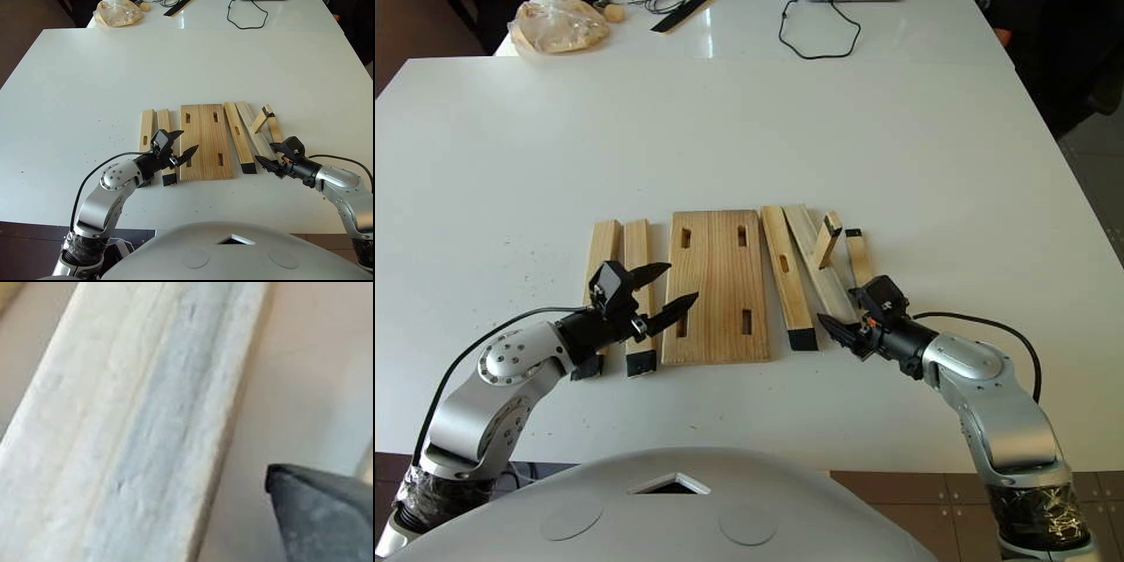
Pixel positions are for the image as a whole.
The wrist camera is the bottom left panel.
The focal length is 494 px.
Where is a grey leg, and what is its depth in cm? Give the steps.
Location: (131, 439)
Opposite edges: (49, 344), (233, 401)
Size in pixels = sqrt((233 - 49)^2 + (401 - 344)^2) = 193 px
True size: about 4.0 cm
Distance from the camera = focal length * true size / size in pixels = 494 * 4.0 / 193 = 10.2 cm
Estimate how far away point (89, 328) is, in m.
0.11
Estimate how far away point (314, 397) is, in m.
0.12
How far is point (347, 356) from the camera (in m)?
0.12
